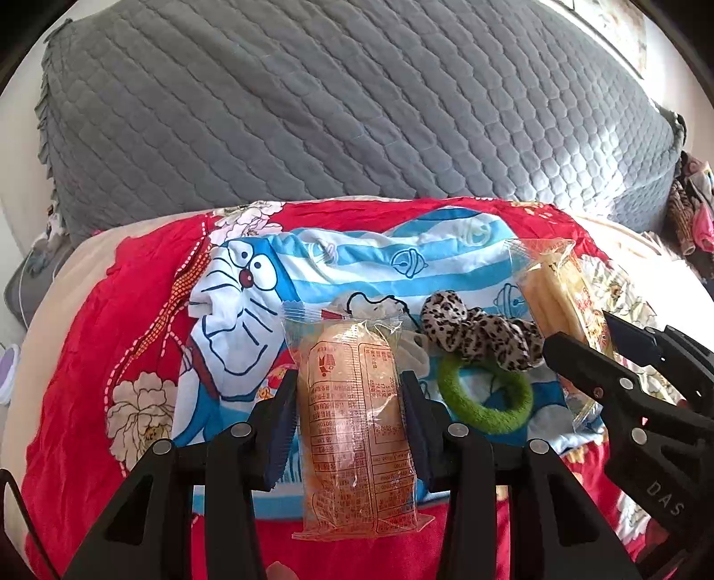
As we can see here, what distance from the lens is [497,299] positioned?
251mm

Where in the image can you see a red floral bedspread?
[111, 335]

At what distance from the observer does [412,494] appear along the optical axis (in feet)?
0.282

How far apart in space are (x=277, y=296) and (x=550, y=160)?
0.624m

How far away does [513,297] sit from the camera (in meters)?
0.240

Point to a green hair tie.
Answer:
(486, 401)

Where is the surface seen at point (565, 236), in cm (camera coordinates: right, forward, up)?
(33.2, 32.7, 10.8)

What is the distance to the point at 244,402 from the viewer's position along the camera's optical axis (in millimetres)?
188

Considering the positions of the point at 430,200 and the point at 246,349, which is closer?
the point at 246,349

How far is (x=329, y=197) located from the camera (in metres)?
0.454

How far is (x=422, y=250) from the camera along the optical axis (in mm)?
250

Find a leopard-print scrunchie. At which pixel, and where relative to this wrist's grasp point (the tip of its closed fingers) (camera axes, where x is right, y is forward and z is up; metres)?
(482,330), offset (0.088, 0.041, 0.018)

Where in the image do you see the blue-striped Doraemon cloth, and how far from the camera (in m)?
(312, 267), 0.260 m

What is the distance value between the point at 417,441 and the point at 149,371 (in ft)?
0.761

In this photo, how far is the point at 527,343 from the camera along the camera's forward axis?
0.158m

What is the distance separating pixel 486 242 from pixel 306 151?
319 millimetres

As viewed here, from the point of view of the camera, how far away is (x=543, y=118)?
0.370m

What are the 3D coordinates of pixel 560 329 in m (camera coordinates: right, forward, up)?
(0.098, 0.102, -0.011)

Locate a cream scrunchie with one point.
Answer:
(375, 307)

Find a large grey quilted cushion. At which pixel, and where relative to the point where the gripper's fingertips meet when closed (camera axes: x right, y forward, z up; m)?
(312, 111), offset (-0.064, 0.221, 0.339)

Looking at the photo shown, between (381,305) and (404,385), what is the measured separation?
0.376 feet

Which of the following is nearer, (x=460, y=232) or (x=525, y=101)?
(x=460, y=232)

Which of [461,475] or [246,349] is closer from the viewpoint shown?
[461,475]
